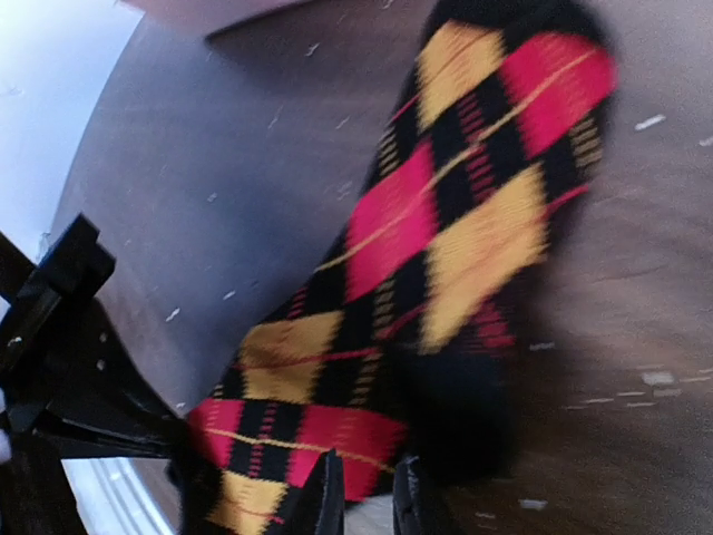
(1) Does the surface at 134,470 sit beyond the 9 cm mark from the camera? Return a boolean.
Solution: True
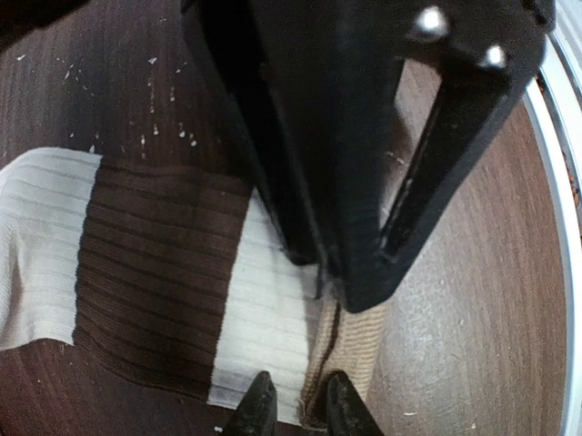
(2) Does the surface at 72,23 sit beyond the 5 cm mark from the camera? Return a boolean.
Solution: True
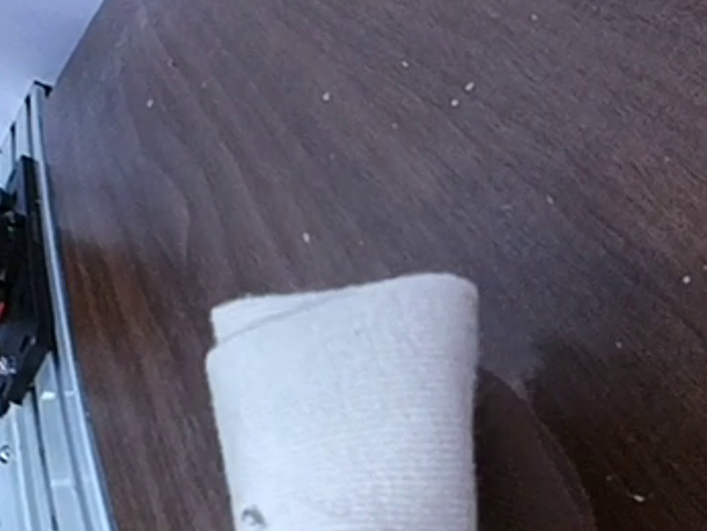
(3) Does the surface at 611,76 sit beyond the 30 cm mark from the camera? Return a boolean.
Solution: False
